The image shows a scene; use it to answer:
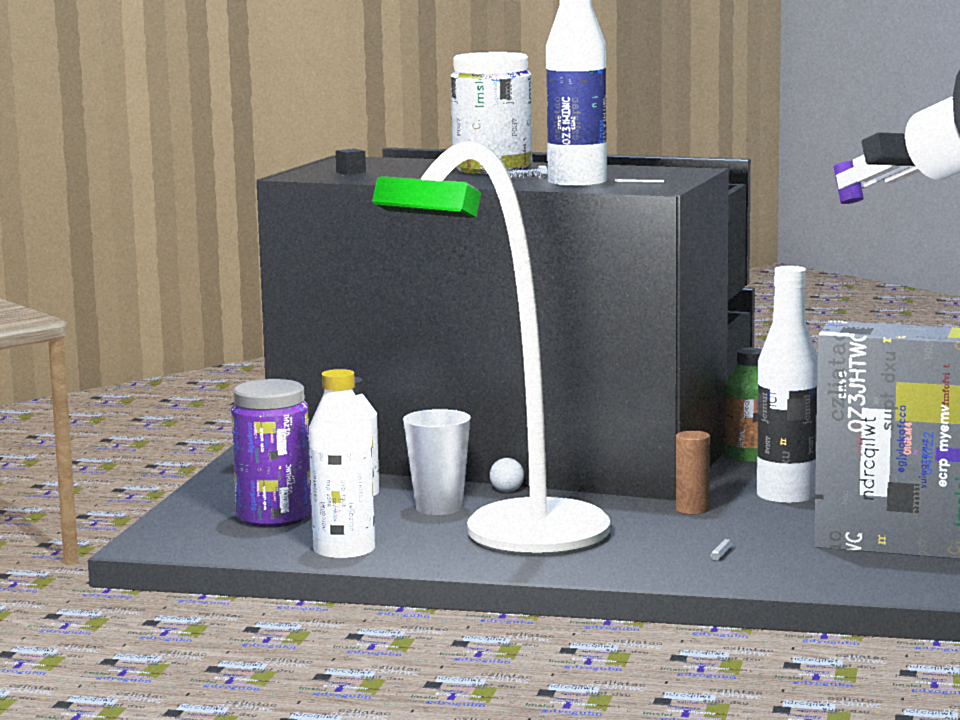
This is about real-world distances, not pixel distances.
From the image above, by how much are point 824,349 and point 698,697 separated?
56.08 inches

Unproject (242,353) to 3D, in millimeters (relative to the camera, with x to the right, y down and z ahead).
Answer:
(-623, -17, 5479)

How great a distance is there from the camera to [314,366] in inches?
86.91

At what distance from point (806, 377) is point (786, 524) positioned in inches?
5.91

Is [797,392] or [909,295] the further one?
[909,295]

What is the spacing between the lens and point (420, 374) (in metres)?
2.17

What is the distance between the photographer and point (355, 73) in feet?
18.20

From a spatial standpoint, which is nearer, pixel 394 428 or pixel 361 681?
pixel 394 428

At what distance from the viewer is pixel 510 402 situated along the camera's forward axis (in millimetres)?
2136

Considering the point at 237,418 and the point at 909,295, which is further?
the point at 909,295

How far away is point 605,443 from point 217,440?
2715mm

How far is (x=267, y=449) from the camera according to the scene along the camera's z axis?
2011mm

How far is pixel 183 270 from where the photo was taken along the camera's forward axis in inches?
209.67

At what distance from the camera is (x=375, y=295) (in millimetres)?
2163

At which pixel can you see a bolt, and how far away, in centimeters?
(529, 173), 215.0 centimeters

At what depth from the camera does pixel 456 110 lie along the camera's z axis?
2197 mm

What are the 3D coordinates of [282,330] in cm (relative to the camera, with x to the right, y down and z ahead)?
(-20.9, -3.1, 221.2)

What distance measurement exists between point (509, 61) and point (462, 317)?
27.4 centimetres
